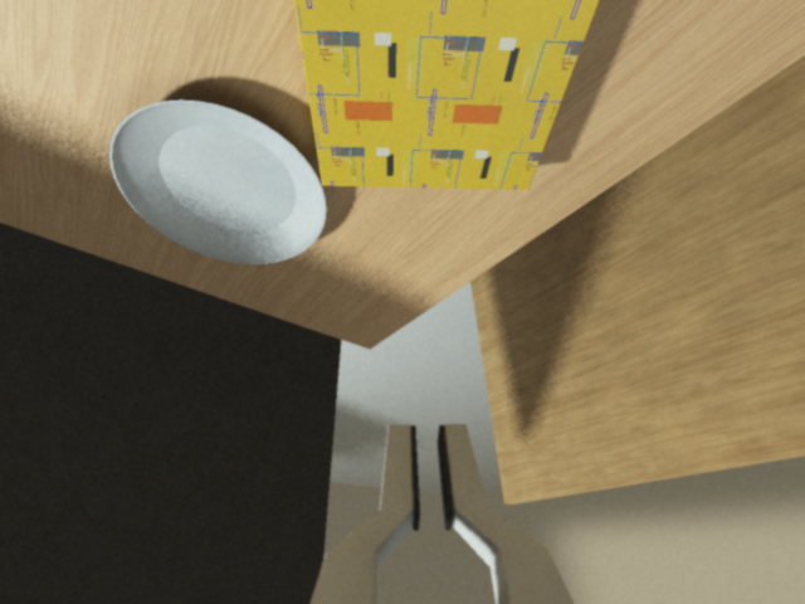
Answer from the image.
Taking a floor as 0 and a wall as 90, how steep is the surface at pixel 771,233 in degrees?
90°.
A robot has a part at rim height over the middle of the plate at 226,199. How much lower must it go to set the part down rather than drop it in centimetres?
1.8 cm.
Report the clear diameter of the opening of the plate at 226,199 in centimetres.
17.2 cm.
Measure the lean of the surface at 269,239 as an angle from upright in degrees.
63°.
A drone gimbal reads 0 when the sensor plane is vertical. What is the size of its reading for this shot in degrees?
35°.
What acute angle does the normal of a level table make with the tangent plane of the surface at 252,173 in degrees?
90°.
